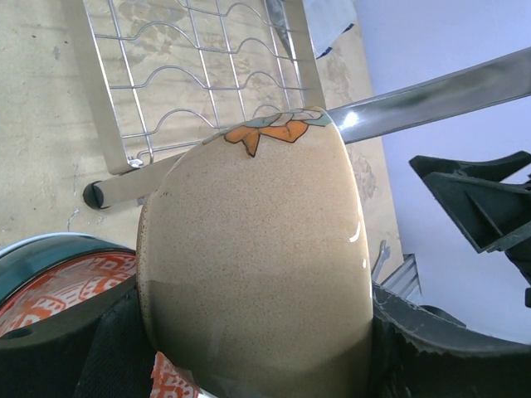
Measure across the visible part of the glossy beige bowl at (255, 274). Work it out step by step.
Actual span: about 6.2 cm
Edge pixels: (137, 262), (366, 251)
Apparent span = sqrt((366 - 137)^2 + (262 - 251)^2) = 229 px
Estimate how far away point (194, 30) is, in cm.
39.3
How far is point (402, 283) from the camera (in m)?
0.755
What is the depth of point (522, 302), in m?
0.691
